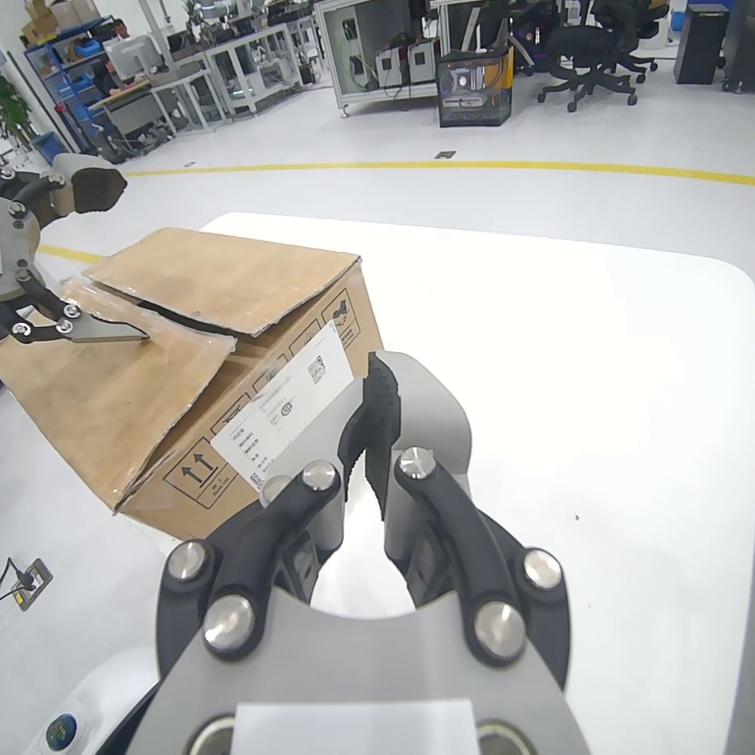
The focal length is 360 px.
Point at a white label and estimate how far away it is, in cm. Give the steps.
Position in the image: (281, 412)
Edge pixels: (233, 468), (344, 354)
Size in the image = sqrt((344 - 233)^2 + (468 - 354)^2) = 159 px
Physical size: about 12.6 cm
Depth = focal length * physical size / size in the image = 360 * 12.6 / 159 = 28.5 cm
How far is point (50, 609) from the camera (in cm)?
97.0
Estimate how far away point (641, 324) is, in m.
0.381
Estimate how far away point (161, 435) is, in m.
0.211
